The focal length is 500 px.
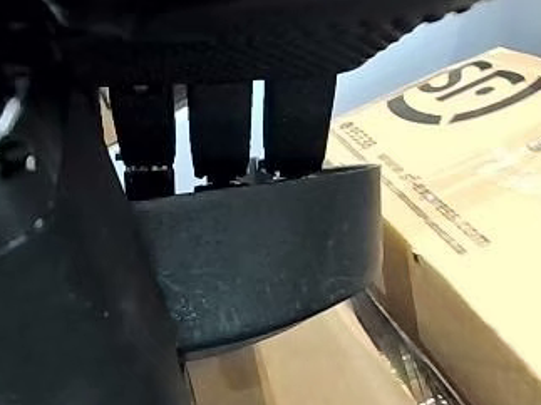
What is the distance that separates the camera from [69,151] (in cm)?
6.0

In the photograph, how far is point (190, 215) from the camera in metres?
0.076

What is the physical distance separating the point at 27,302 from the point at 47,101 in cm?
2.4

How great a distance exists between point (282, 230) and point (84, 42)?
0.041 m

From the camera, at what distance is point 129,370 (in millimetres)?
68

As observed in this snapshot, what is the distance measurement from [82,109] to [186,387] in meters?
0.047

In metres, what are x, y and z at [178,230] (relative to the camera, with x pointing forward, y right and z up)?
(0.076, -0.014, -0.004)

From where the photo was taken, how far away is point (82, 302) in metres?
0.060

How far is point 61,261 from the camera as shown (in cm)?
5.7

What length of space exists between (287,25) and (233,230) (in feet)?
0.100

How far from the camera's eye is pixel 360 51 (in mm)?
71

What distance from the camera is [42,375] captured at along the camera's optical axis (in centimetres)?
6.1

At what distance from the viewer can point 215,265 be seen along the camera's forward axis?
79 millimetres

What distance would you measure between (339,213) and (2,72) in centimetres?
5.8

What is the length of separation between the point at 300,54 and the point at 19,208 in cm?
3.9

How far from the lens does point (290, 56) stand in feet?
0.226

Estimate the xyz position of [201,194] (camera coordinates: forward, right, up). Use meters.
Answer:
(0.077, -0.010, 0.001)

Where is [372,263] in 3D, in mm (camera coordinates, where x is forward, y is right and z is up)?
(98, 18, -11)
